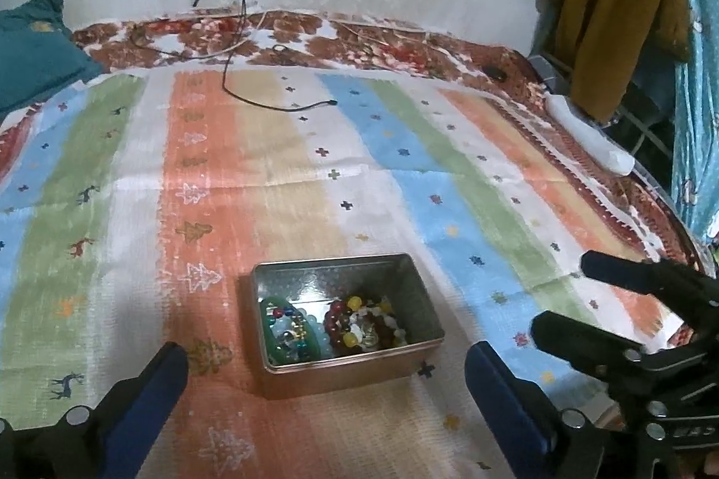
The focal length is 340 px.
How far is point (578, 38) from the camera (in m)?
0.817
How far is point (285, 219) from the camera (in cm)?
39.7
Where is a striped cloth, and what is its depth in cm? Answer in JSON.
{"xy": [264, 162], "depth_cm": 45.9}
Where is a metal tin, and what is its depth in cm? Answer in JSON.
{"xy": [408, 290], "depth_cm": 30.3}
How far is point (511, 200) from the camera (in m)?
0.527
